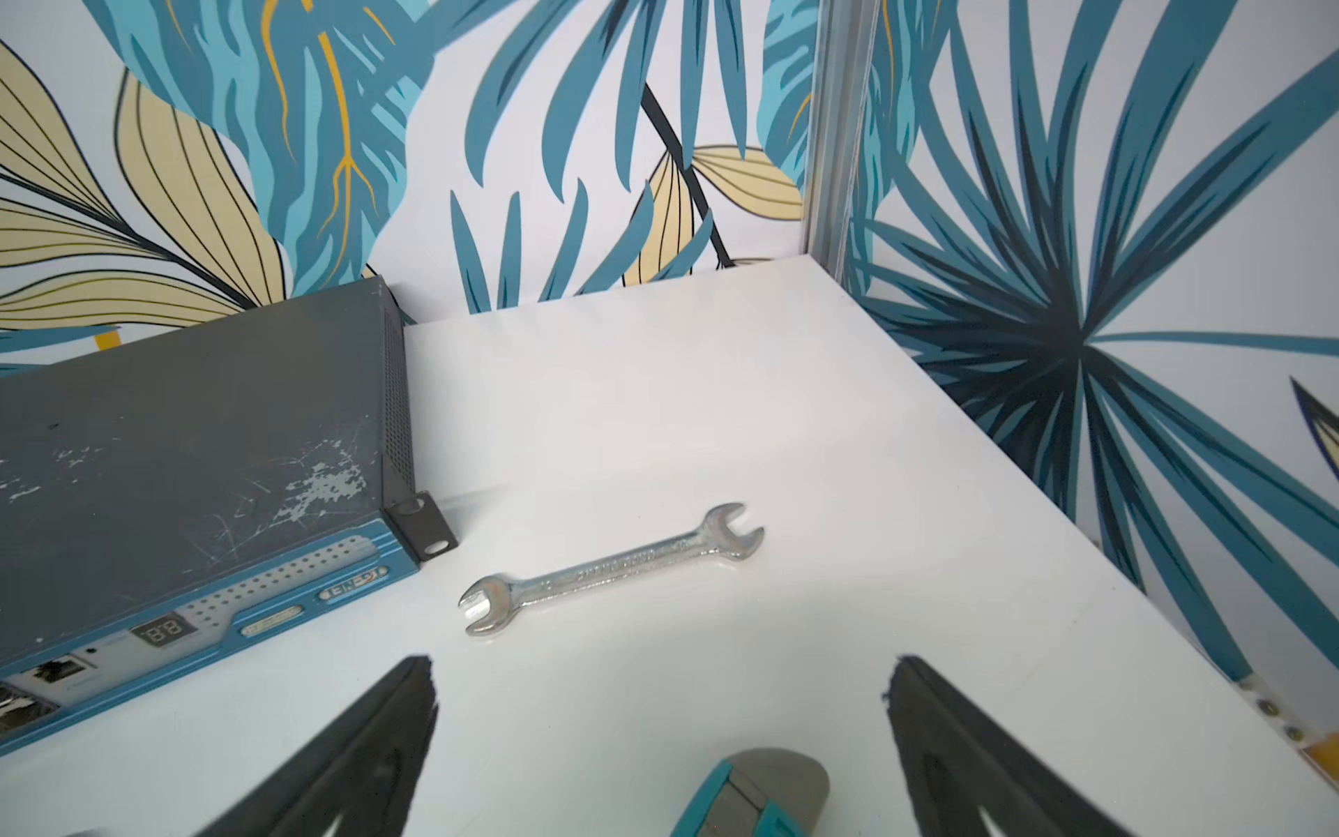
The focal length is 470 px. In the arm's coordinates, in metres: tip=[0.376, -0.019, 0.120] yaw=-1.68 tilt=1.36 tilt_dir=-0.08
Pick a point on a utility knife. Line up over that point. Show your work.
Utility knife: at (754, 794)
Where the gripper would land: (691, 818)
Offset right in the image: about 0.021 m
Offset up in the image: about 0.005 m
Image right, in the arm's axes = (cos(yaw), sin(yaw)) = (cos(-1.68), sin(-1.68)) = (-0.109, -0.994)
Image up, in the arm's axes = (-sin(yaw), cos(yaw)) = (0.994, -0.109)
Move = offset right * image right + offset up * image up = 0.021 * (-0.109, -0.994) + 0.005 * (0.994, -0.109) = (0.003, -0.021) m
Target = tip + move = (0.376, -0.019) + (0.003, -0.021) = (0.379, -0.040) m
Distance to move = sqrt(0.003^2 + (-0.021)^2) = 0.021 m
Lined up before moving (within 0.02 m)? 0.021 >= 0.02, so no
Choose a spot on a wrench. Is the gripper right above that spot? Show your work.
Wrench: at (613, 568)
Where the gripper would land: (691, 818)
Offset right in the image: about -0.037 m
Offset up in the image: about 0.098 m
Image right, in the arm's axes = (cos(yaw), sin(yaw)) = (cos(-1.68), sin(-1.68)) = (-0.109, -0.994)
Image up, in the arm's axes = (-sin(yaw), cos(yaw)) = (0.994, -0.109)
Move = offset right * image right + offset up * image up = -0.037 * (-0.109, -0.994) + 0.098 * (0.994, -0.109) = (0.101, 0.026) m
Target = tip + move = (0.376, -0.019) + (0.101, 0.026) = (0.477, 0.007) m
Distance to move = sqrt(0.101^2 + 0.026^2) = 0.104 m
Lined up (within 0.02 m)? 0.104 >= 0.02, so no
